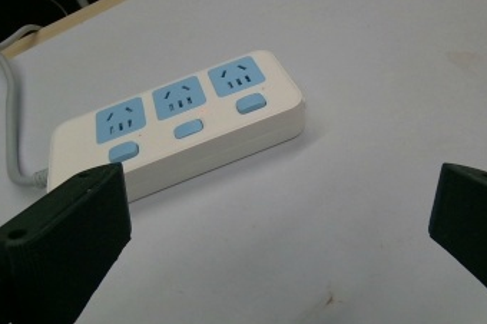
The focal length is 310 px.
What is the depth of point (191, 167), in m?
0.196
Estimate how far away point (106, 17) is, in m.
0.368
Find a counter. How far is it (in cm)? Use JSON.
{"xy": [384, 85], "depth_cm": 22.6}
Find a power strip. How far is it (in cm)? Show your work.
Position in the image: (176, 119)
Endpoints: (47, 181), (296, 86)
Span in pixels = sqrt((296 - 47)**2 + (181 - 86)**2) = 267 px
Actual span ~ 16.4 cm
Distance from the camera = focal length * actual span / span in pixels = 310 * 16.4 / 267 = 19.0 cm
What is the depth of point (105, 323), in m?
0.161
